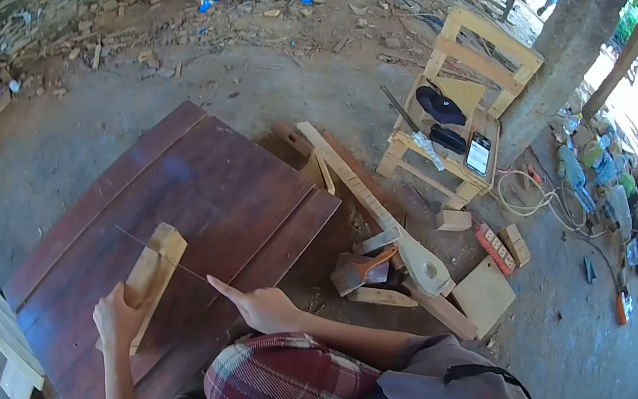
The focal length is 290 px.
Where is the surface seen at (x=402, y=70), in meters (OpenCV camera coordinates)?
(0.406, -0.589, 1.247)

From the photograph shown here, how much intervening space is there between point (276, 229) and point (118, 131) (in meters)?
0.751

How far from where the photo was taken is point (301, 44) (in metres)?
1.251

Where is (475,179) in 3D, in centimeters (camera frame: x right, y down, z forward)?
(43.7, -4.9, 73.2)

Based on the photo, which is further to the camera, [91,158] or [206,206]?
[91,158]

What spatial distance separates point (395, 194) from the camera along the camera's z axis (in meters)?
0.915

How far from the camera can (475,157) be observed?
0.732 metres

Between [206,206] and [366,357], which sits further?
[206,206]

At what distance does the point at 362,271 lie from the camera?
0.732 meters

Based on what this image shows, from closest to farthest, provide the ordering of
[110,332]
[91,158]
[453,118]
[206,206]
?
1. [110,332]
2. [206,206]
3. [453,118]
4. [91,158]

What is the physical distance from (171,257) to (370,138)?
760 millimetres

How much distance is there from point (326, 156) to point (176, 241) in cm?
52.7

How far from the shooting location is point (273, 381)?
0.740ft

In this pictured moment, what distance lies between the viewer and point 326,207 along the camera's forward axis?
2.190 ft

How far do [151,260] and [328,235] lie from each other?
506 mm

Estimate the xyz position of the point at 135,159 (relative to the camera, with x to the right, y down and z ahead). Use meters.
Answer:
(-0.463, -0.096, 0.635)

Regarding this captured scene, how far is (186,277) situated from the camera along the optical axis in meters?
0.541

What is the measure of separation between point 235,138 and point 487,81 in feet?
5.125

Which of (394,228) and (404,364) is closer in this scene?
(404,364)

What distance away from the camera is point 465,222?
2.816 feet

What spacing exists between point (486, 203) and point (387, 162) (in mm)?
452

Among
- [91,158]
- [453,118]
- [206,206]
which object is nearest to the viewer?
[206,206]

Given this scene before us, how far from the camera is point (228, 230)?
596 millimetres
